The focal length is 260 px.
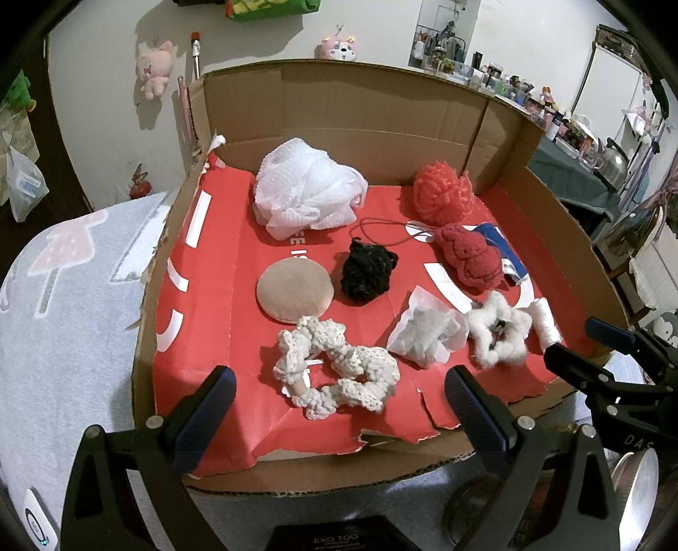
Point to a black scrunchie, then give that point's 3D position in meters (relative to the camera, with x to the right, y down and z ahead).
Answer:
[366, 271], at (0.018, -0.015, 0.170)

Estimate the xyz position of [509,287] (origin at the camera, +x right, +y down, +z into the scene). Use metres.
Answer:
(0.169, -0.007, 0.218)

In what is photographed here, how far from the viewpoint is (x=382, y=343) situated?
0.171m

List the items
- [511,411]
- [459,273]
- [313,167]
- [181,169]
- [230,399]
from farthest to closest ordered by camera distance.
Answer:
[181,169] > [459,273] > [313,167] > [511,411] > [230,399]

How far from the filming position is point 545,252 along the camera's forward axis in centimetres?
22.8

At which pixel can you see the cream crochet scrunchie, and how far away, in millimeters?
(334,368), 153 millimeters

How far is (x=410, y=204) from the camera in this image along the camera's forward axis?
26.5 cm

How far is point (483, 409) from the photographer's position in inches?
2.91

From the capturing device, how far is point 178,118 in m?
0.794

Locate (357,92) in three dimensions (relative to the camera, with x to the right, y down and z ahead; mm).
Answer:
(17, -183, 184)

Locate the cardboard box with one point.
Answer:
(373, 106)

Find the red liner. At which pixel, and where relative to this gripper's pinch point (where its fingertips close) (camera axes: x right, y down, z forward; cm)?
(211, 296), offset (-8.2, -3.3, 2.4)

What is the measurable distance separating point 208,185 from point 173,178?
122.9cm

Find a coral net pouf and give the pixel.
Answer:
(443, 193)

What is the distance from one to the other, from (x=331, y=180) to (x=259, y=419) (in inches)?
6.79

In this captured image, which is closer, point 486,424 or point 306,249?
point 486,424

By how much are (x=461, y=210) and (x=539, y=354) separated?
151 millimetres

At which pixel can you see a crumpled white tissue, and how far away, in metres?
[428,334], 0.160 metres

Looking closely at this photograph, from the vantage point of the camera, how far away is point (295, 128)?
0.205 meters

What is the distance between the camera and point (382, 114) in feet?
0.674

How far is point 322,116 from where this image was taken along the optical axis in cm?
20.0

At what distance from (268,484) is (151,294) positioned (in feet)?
0.351

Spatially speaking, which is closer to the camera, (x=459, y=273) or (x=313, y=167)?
(x=313, y=167)
